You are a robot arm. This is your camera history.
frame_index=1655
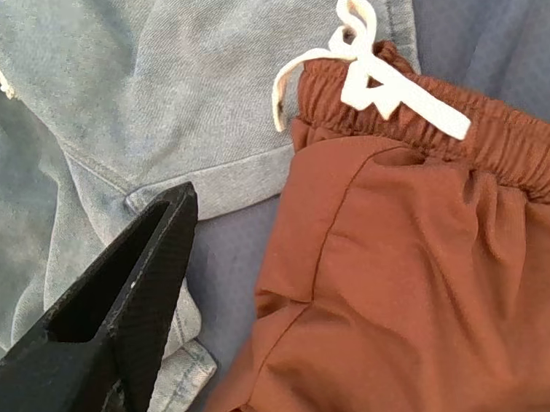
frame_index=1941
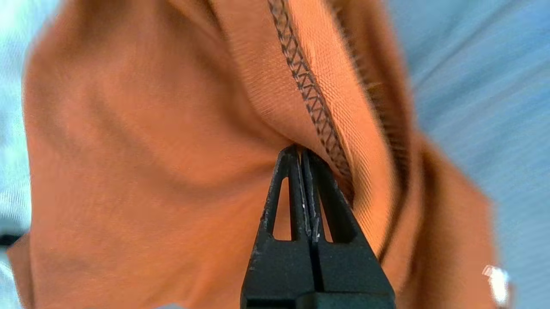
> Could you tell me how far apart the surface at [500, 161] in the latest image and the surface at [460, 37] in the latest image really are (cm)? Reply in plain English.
Between the surface at [500, 161] in the latest image and the surface at [460, 37] in the latest image, the distance is 8.8 cm.
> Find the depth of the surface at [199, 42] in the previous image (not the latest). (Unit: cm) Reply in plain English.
In camera coordinates, the surface at [199, 42] in the previous image (not the latest) has a depth of 34.5 cm.
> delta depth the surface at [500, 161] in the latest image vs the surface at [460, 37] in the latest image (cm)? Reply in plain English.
The additional distance from the camera to the surface at [500, 161] in the latest image, beyond the surface at [460, 37] in the latest image, is 2.5 cm.
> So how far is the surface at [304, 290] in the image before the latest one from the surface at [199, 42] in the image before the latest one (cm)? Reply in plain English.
The direct distance between the surface at [304, 290] in the image before the latest one and the surface at [199, 42] in the image before the latest one works out to 19.3 cm.
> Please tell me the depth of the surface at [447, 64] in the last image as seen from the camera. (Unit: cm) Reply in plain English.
From the look of it, the surface at [447, 64] in the last image is 16.2 cm from the camera.
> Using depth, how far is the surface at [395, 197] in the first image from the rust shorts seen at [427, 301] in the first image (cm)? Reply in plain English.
The distance from the surface at [395, 197] in the first image to the rust shorts seen at [427, 301] in the first image is 6.0 cm.
